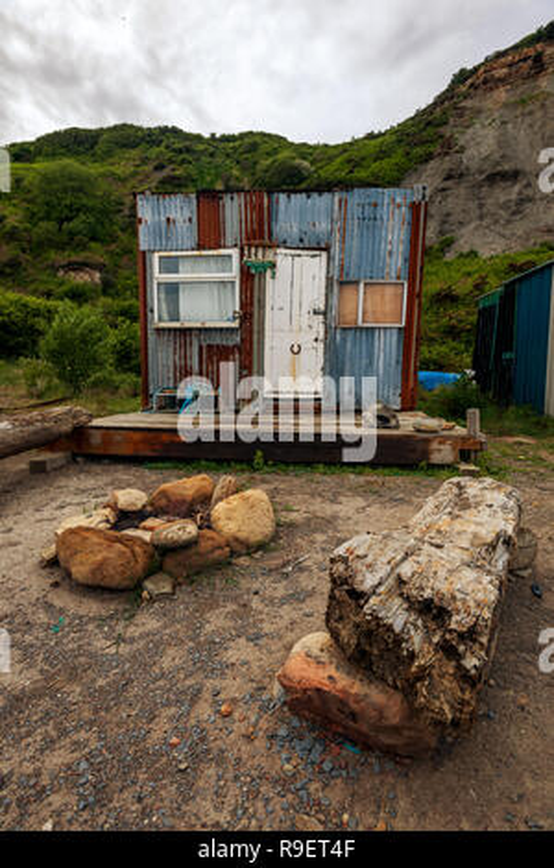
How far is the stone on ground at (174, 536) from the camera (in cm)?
305.3
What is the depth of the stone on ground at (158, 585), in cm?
296.7
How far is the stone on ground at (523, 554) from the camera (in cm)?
321.5
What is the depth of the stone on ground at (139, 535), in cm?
318.8
